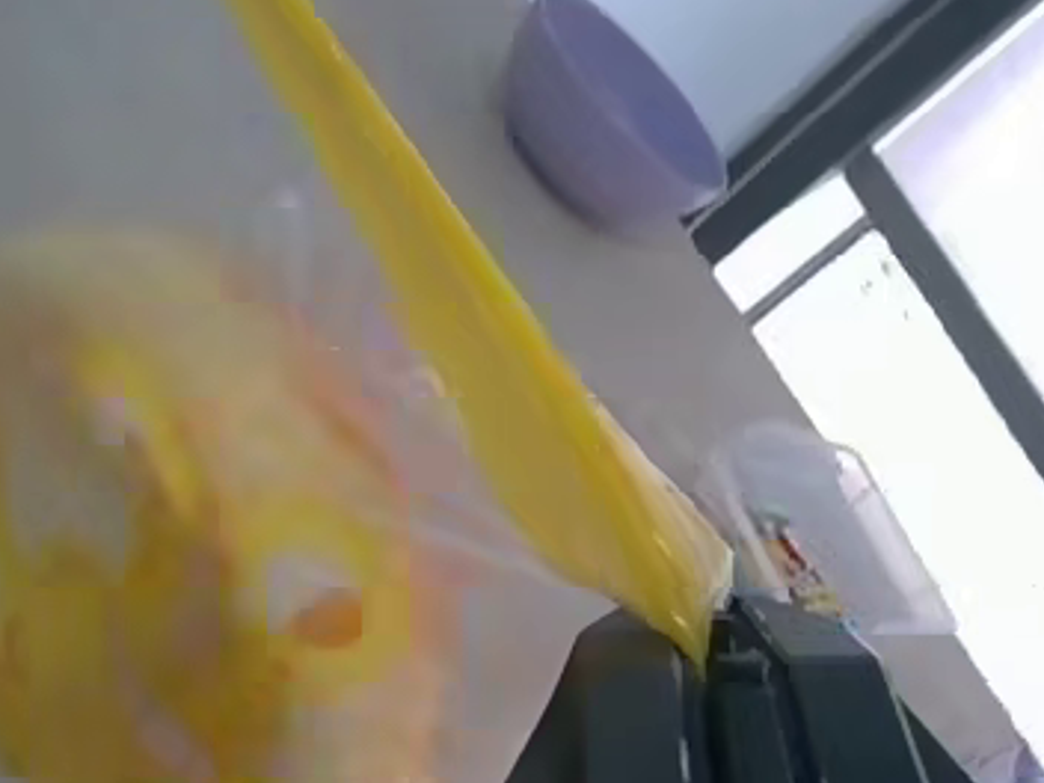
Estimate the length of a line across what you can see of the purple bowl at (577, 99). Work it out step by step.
Physical size: about 11.6 cm
Opposite edges: (516, 38), (690, 212)
Apparent size = sqrt((690 - 516)^2 + (212 - 38)^2) = 246 px
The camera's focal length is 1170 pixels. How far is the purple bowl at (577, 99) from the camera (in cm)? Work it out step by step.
Distance from the camera = focal length * physical size / apparent size = 1170 * 11.6 / 246 = 55.2 cm
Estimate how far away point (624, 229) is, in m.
0.575
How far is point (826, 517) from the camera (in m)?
0.531
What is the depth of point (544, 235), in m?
0.536
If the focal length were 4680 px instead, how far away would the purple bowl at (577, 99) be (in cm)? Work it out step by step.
Distance from the camera = focal length * physical size / apparent size = 4680 * 11.6 / 246 = 220.7 cm
